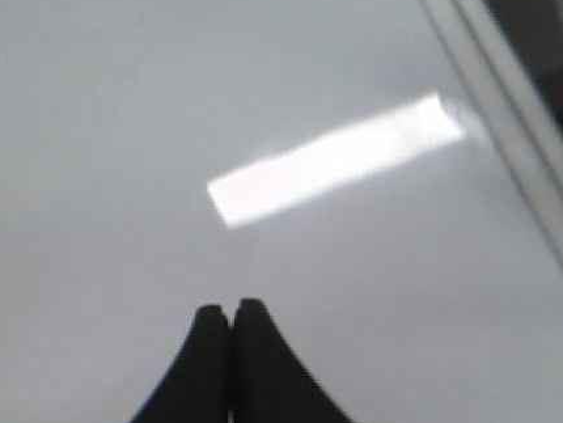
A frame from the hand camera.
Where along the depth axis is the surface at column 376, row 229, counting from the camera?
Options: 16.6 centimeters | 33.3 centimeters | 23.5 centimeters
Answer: 23.5 centimeters
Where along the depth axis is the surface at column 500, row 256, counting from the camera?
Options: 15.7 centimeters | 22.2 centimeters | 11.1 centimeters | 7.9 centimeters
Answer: 22.2 centimeters
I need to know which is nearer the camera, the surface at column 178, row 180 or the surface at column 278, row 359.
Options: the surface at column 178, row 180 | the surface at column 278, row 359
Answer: the surface at column 278, row 359
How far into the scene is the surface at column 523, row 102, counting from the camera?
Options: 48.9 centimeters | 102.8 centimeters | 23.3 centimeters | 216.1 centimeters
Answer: 23.3 centimeters
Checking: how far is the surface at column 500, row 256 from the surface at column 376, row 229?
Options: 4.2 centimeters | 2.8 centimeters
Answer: 4.2 centimeters
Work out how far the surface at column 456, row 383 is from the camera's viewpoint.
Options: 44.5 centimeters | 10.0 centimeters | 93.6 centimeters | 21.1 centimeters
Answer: 21.1 centimeters
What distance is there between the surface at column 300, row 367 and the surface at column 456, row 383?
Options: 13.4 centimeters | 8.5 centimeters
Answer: 13.4 centimeters
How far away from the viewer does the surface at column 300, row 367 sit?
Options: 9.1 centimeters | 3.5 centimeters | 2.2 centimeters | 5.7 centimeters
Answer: 9.1 centimeters
